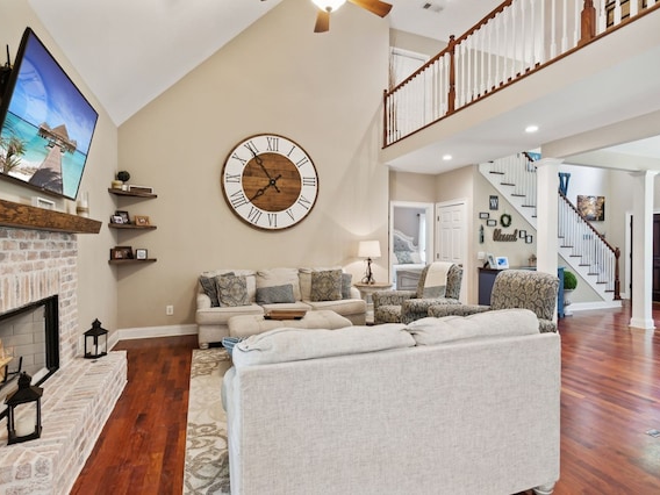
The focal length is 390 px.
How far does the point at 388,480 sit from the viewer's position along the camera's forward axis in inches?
60.5

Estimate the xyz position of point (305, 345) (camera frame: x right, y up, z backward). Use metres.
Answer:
(-0.09, -0.38, -1.50)

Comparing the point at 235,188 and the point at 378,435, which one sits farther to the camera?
the point at 235,188

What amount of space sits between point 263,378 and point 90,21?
2968mm

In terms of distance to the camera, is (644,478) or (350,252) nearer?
(644,478)

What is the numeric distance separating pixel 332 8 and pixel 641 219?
5644 millimetres

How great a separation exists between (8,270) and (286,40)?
4.89 m

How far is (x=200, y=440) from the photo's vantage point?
2.38 metres

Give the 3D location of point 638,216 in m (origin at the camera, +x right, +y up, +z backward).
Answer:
(4.72, 0.47, -5.80)

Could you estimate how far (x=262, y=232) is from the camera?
558 cm

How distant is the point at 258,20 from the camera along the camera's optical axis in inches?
218

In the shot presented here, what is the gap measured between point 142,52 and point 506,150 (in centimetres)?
455

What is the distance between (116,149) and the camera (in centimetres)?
492

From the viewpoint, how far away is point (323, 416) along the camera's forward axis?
57.4 inches

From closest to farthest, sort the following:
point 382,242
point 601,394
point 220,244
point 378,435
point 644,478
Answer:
point 378,435 < point 644,478 < point 601,394 < point 220,244 < point 382,242

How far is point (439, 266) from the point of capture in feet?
15.6

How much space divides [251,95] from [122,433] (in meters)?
4.50

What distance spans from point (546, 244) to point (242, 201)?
13.5ft

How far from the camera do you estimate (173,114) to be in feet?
17.0

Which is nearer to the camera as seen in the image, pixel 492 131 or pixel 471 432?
pixel 471 432

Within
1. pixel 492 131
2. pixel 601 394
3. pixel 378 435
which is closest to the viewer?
pixel 378 435

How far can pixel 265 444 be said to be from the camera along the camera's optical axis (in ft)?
4.59

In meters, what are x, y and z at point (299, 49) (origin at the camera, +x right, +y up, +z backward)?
(-0.45, 2.94, -5.78)
